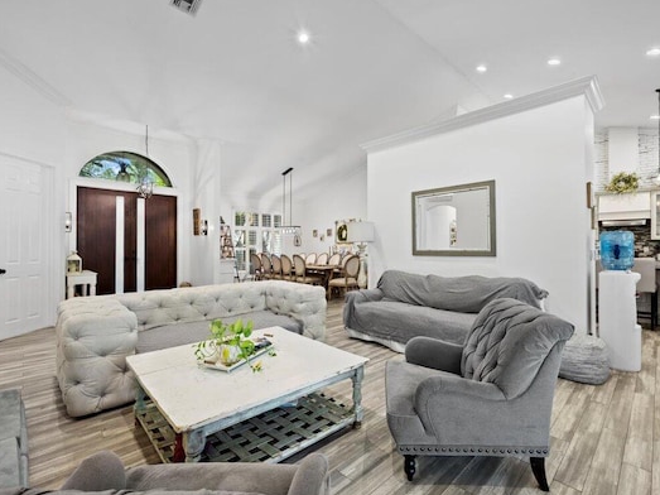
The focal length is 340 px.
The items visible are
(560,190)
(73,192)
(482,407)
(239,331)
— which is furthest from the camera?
(73,192)

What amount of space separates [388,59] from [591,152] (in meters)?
3.05

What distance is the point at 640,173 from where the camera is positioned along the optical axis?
536cm

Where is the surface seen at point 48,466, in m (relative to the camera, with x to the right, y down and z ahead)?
(-1.54, 1.21, 1.98)

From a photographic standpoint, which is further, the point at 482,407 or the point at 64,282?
the point at 64,282

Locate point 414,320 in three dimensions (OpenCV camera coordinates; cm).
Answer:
(92, 78, 362)

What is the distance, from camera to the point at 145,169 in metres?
7.05

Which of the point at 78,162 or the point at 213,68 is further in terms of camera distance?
the point at 78,162

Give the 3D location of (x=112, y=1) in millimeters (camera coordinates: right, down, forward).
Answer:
(-2316, -2637, 3741)

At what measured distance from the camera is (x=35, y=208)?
4984 mm

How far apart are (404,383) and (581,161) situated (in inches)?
115

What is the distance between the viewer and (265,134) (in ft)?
22.8

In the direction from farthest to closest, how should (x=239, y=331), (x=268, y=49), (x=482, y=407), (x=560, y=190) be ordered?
(x=268, y=49) > (x=560, y=190) > (x=239, y=331) > (x=482, y=407)

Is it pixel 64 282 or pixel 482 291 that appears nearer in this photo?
pixel 482 291

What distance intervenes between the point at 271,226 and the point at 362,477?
31.0ft

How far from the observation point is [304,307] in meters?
3.72

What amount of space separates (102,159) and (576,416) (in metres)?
7.83

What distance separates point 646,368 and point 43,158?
303 inches

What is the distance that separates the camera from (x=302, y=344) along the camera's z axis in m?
2.62

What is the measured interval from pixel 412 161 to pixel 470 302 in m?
2.19

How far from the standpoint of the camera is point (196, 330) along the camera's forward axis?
3.16m

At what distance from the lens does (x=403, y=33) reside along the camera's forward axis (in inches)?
172

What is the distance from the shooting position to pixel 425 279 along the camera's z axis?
4167 mm
